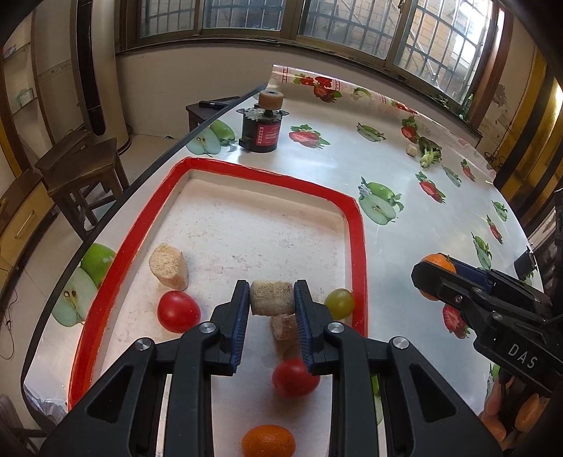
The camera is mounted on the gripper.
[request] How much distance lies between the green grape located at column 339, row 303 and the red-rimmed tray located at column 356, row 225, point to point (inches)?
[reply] The distance is about 3.6 inches.
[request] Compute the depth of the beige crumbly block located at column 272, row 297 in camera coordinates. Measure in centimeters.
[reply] Close to 11.0 centimeters.
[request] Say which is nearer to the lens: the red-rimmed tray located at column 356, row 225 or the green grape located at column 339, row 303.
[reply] The green grape is closer.
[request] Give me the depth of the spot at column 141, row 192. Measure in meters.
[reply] Approximately 0.198 meters.
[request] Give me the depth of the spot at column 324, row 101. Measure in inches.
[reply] That's 18.9 inches.
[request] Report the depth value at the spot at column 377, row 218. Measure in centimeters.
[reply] The camera is 26.2 centimeters from the spot at column 377, row 218.
